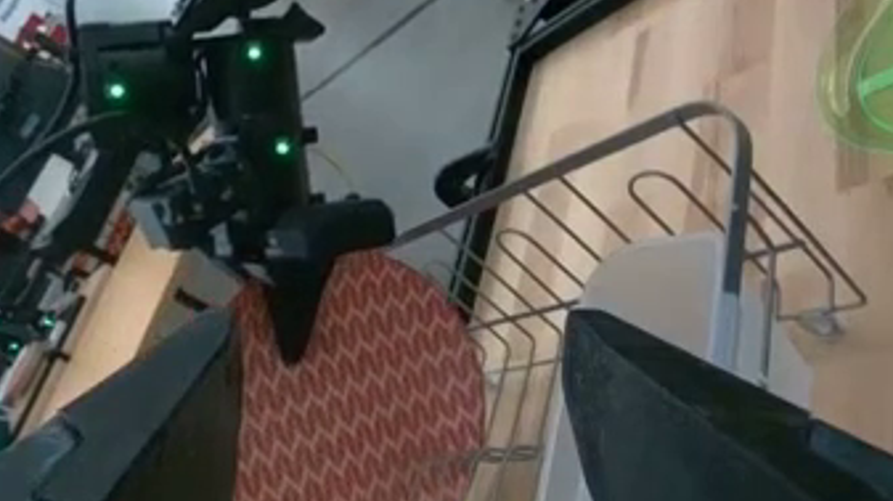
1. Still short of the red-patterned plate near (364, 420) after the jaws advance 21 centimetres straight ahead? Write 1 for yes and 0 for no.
1
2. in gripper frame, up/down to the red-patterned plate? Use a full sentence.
For the arm to point straight at the red-patterned plate, its up/down shift in the gripper's own frame is 24.4 centimetres down.
